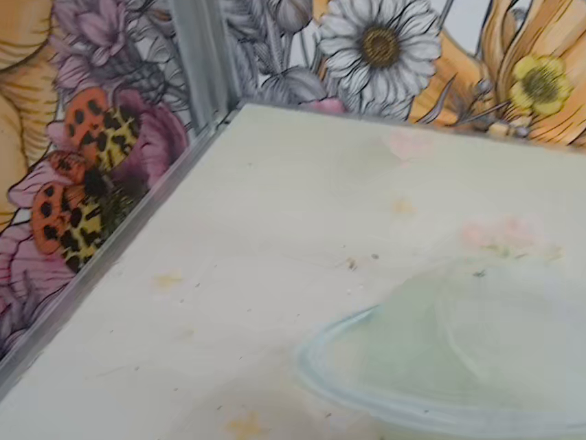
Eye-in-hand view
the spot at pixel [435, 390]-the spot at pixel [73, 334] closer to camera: the spot at pixel [435, 390]
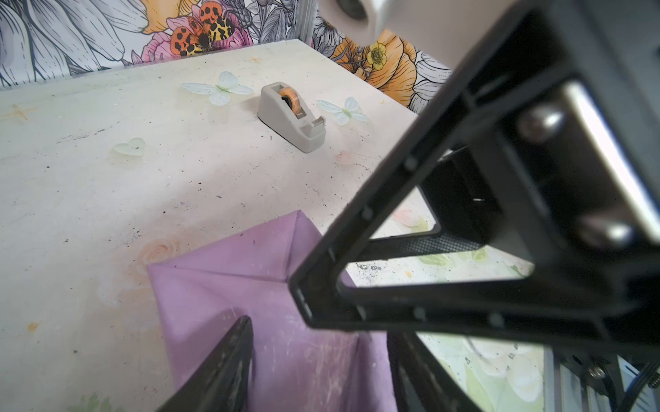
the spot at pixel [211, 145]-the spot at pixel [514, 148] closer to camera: the spot at pixel [514, 148]
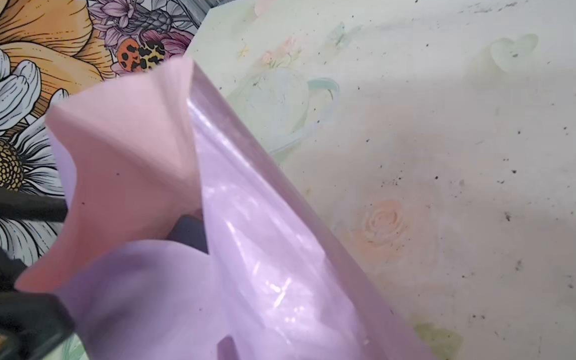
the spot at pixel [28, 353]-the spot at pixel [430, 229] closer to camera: the spot at pixel [28, 353]
